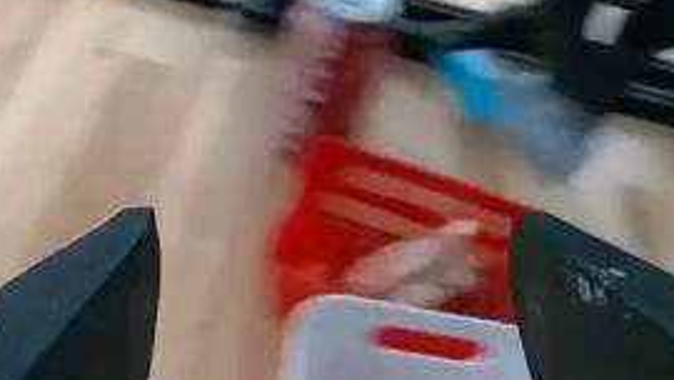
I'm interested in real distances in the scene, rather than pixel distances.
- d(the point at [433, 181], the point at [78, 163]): 22 cm
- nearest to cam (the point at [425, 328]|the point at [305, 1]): The point at [425, 328]
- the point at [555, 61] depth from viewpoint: 31 cm
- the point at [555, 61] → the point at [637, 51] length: 3 cm
